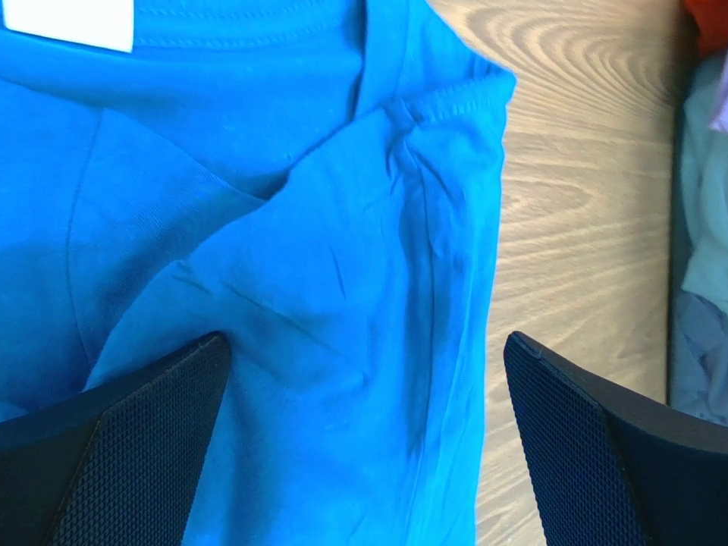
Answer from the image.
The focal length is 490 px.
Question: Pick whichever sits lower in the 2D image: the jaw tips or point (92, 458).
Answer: point (92, 458)

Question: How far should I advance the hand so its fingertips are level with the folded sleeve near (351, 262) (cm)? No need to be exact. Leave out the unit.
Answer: 3

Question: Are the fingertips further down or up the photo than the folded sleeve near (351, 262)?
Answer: down

